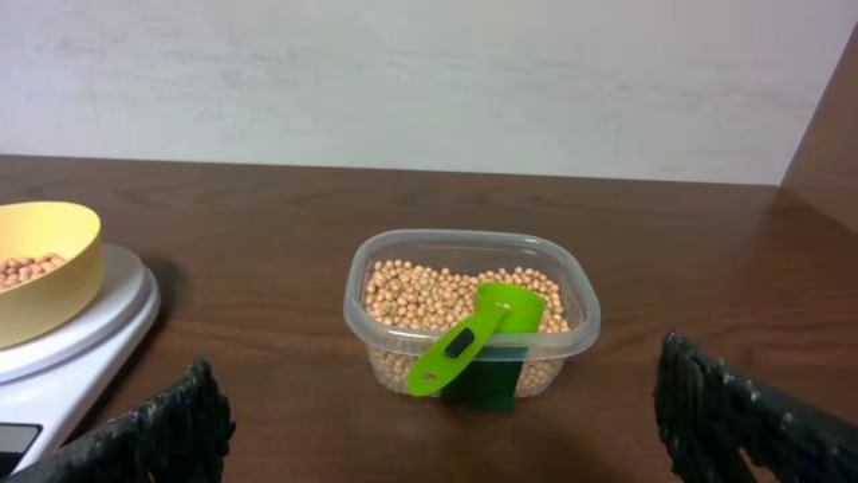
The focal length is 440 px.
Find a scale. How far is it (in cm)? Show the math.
Pixel: (58, 368)
Edges: (35, 340), (101, 392)
Apparent size = √((101 − 35)² + (392 − 340)²) = 84 px
True size ≈ 5.2 cm
Depth = focal length × true size / apparent size = 440 × 5.2 / 84 = 27.2 cm
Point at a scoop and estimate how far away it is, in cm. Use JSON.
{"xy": [448, 353], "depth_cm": 21.5}
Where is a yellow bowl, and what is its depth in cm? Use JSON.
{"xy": [46, 227], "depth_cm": 32.1}
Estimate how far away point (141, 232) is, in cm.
44.9
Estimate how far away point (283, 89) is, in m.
0.56
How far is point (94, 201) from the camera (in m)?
0.50
